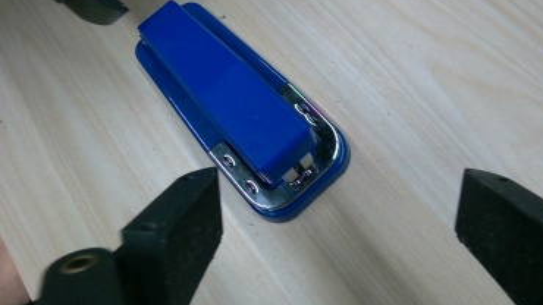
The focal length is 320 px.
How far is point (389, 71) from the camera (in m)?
0.17
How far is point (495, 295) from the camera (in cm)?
14.2
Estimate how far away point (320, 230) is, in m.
0.16
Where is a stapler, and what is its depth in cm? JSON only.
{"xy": [273, 142], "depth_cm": 10.4}
